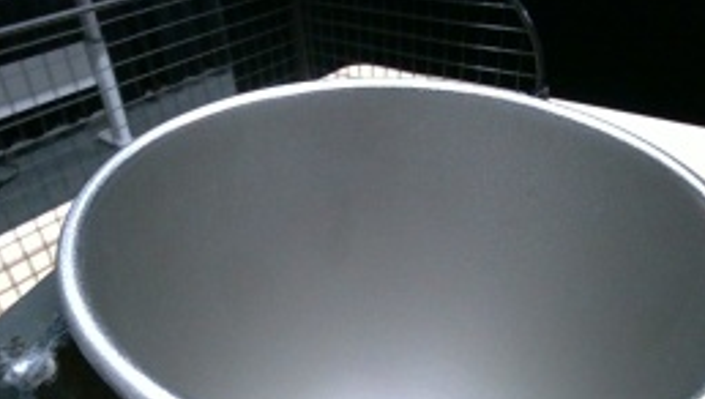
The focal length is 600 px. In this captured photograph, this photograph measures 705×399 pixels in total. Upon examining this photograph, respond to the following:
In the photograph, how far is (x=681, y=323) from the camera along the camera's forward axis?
0.237 feet

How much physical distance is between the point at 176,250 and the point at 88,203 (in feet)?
0.064

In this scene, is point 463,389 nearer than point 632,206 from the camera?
No

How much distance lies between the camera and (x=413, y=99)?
102 mm

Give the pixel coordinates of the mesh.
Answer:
(162, 53)

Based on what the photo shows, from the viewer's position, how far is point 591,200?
0.295ft

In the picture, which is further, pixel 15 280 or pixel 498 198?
pixel 15 280

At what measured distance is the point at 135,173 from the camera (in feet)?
0.261

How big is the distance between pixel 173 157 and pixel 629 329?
69 millimetres

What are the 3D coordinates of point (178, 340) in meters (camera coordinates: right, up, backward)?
(-0.027, -0.022, -0.090)

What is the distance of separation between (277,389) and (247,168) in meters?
0.050

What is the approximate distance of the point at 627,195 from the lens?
85 millimetres

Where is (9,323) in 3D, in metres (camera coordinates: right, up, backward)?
(-0.040, -0.014, -0.066)

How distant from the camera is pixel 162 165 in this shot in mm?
84

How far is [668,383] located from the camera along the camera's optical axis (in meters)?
0.069

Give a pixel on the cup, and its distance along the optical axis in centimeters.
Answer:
[408, 312], 12.0 centimeters

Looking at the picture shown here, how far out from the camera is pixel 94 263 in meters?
0.067
